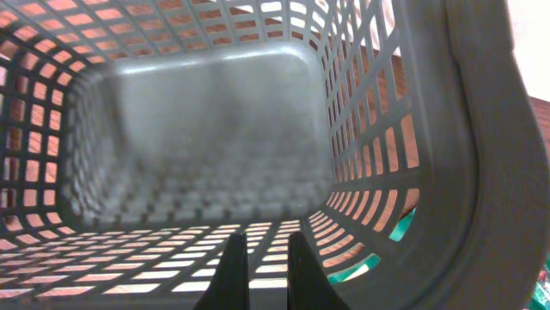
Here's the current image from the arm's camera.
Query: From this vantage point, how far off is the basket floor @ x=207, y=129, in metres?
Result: 0.369 m
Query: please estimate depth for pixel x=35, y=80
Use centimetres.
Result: 35.1 cm
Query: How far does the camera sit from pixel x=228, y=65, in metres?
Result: 0.380 m
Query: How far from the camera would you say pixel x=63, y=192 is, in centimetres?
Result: 36.7 cm
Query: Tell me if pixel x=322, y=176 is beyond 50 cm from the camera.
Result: no
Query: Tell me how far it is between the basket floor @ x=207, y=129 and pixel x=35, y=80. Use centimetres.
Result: 22.5 cm
